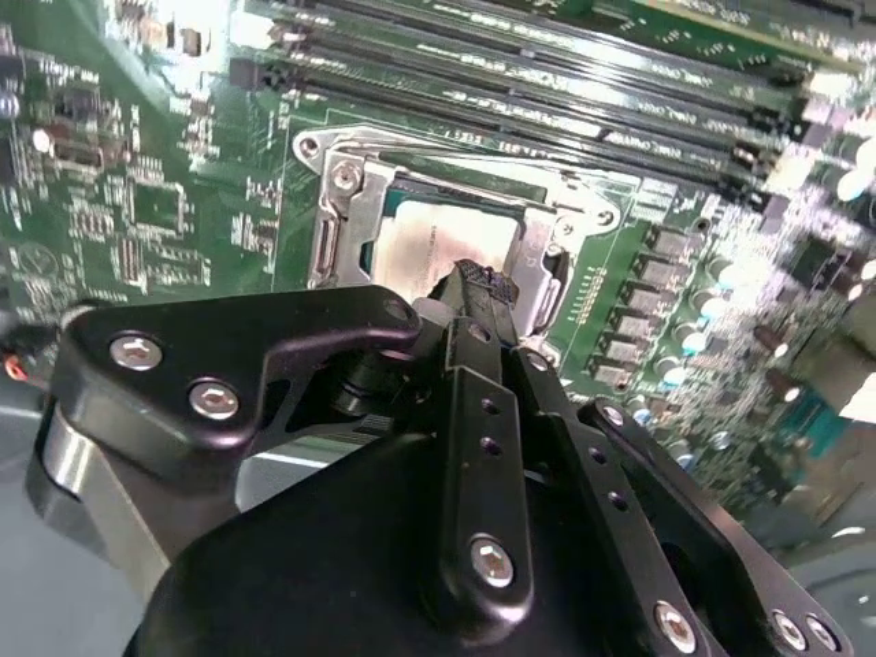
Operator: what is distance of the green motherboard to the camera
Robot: About 0.169 m
